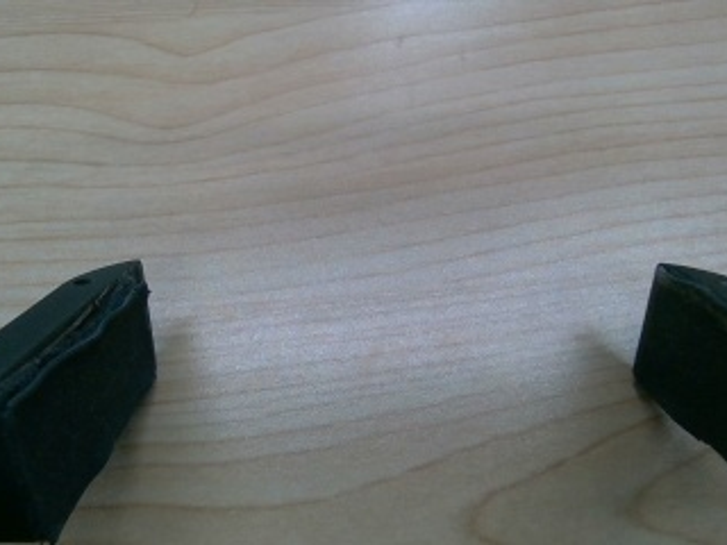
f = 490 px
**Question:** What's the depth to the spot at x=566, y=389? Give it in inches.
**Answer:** That's 4.3 inches.

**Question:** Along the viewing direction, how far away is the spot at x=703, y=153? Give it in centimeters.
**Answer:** Somewhere near 13.5 centimeters.

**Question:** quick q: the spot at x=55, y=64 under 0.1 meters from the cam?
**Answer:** No

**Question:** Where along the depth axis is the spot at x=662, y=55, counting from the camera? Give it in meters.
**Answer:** Depth: 0.149 meters.

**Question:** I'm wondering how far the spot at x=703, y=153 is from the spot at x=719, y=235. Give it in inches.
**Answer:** 1.0 inches

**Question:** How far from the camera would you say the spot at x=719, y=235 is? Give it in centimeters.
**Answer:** Roughly 12.5 centimeters from the viewpoint.

